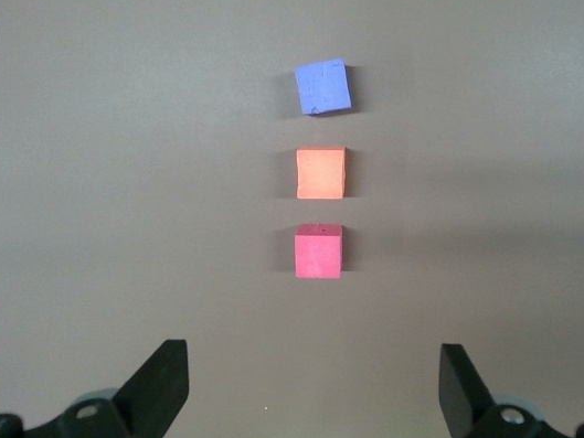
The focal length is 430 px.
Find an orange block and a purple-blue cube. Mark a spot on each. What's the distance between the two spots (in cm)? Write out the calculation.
Orange block: pixel (321, 163), depth ≈ 54.3 cm
Purple-blue cube: pixel (321, 81), depth ≈ 52.5 cm
Difference across the image ≈ 10.0 cm
Depth difference = 54.3 − 52.5 = 1.8 cm
Distance = √(difference across the image² + depth difference²) = √(10.0² + 1.8²) = 10.2 cm
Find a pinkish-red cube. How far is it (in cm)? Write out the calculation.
Pixel: (317, 241)
Edge pixels: (318, 224), (318, 277)
Apparent size = 277 − 224 = 53 px
Real size ≈ 7.3 cm
Depth = focal length × real size / apparent size = 430 × 7.3 / 53 = 59.2 cm
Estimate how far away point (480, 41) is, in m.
0.563
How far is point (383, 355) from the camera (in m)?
0.654
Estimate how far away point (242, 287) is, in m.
0.641
